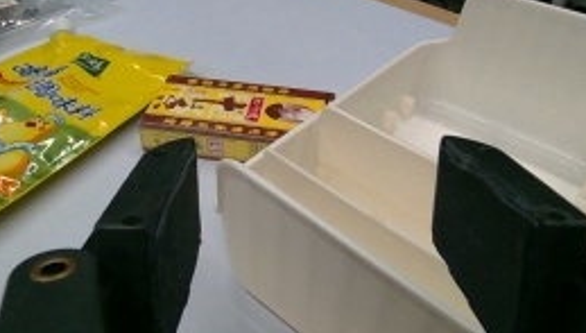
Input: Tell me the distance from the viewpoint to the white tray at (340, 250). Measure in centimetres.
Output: 16cm.
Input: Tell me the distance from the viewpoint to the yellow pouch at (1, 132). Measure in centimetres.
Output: 30cm.
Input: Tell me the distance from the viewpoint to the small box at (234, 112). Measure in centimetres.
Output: 32cm.
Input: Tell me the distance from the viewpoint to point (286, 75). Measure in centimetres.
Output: 40cm.
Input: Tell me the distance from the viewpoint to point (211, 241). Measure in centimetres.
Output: 27cm.
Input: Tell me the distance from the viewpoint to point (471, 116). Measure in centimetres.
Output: 35cm.
